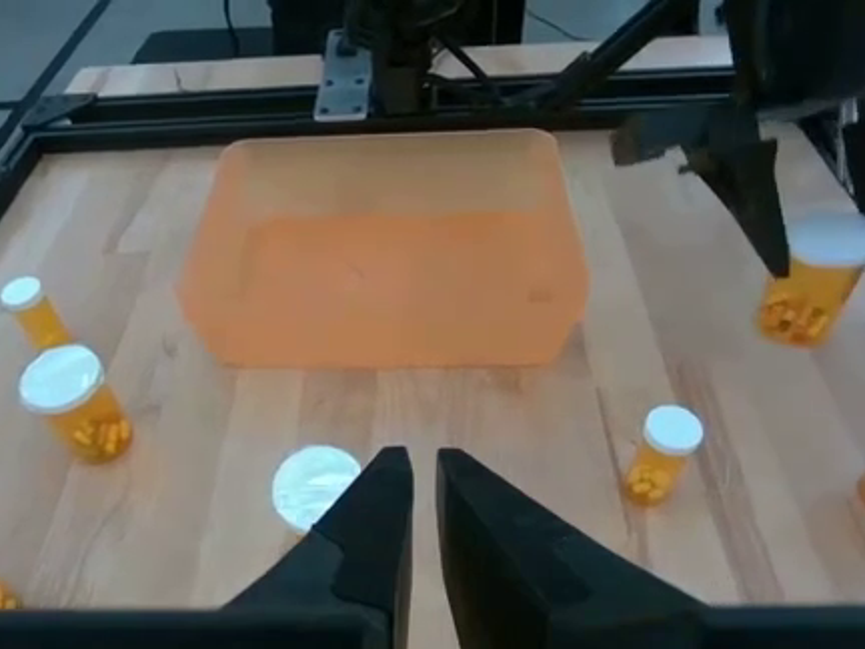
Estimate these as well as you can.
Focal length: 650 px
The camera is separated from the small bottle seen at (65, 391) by 355 millimeters.
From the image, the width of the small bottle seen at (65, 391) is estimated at 40 millimeters.
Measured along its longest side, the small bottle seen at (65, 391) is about 74 millimeters.
